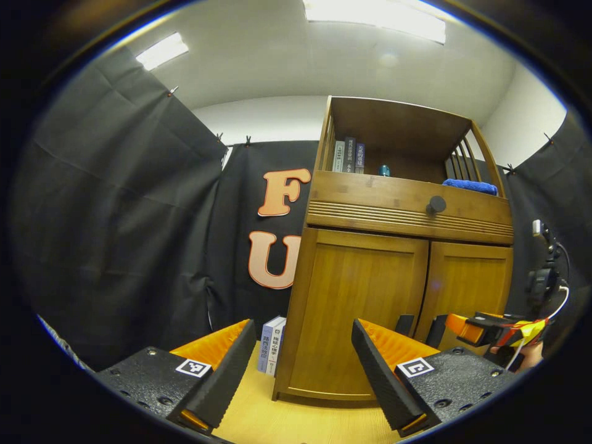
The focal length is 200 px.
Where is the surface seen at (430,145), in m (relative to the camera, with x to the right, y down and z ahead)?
(0.596, -0.392, 0.671)

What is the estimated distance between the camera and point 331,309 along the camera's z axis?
36.3 centimetres

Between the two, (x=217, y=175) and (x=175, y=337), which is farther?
(x=217, y=175)

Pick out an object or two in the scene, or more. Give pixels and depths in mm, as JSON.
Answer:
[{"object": "shoe cabinet", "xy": [406, 210], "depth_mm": 379}]

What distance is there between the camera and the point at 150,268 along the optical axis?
68.6 centimetres

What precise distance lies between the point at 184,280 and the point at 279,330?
59.8 cm

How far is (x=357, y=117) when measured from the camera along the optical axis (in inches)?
26.50

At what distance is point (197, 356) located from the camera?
78mm

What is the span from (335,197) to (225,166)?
3.229 ft

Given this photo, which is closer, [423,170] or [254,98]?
[423,170]

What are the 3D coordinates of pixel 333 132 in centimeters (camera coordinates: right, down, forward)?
(15.3, -42.5, 73.3)

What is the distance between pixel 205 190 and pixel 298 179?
534 mm

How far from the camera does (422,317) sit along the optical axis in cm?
30.2

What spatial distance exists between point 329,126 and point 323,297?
2.058 ft

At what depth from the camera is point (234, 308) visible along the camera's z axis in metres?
0.968

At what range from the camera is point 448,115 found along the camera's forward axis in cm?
47.6

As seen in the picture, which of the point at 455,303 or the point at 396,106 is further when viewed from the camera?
the point at 396,106

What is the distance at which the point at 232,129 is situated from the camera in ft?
5.657
